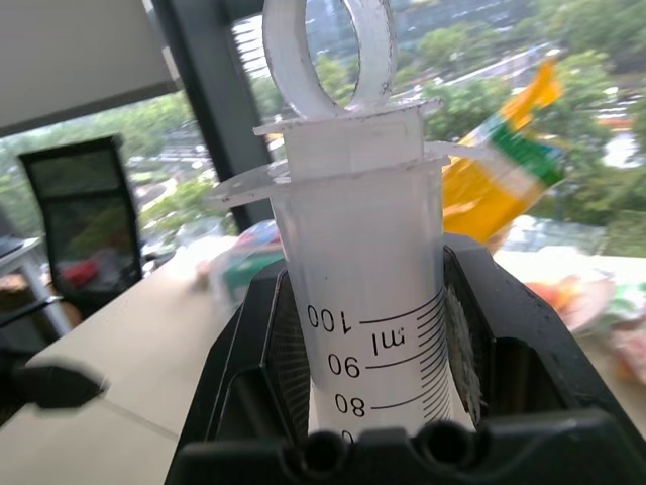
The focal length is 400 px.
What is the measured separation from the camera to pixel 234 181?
9.1 cm

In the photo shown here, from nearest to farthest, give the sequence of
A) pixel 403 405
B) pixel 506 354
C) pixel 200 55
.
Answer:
pixel 506 354
pixel 403 405
pixel 200 55

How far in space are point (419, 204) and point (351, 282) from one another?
0.02m

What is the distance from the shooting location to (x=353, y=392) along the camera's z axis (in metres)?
0.08

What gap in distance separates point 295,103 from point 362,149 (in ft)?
0.06

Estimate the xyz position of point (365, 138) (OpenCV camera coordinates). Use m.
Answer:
(0.008, -0.018, 0.069)

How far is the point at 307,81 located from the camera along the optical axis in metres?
0.07

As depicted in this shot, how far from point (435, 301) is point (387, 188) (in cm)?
2.7

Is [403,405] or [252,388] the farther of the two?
[403,405]

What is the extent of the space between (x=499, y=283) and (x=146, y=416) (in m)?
0.44

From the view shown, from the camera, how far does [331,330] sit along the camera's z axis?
0.08 metres

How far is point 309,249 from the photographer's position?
0.249 ft

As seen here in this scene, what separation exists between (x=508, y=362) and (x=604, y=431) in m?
0.02

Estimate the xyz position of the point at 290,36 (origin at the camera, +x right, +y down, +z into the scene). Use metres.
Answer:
(-0.005, -0.036, 0.070)

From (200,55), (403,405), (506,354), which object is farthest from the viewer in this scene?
(200,55)

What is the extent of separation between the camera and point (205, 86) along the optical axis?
0.92 metres

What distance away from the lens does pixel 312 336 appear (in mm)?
83

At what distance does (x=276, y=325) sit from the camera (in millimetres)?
74

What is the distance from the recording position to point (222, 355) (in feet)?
0.22

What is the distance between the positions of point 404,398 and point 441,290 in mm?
24

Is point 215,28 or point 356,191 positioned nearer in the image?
point 356,191

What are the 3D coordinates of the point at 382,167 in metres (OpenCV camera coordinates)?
(0.011, -0.013, 0.071)
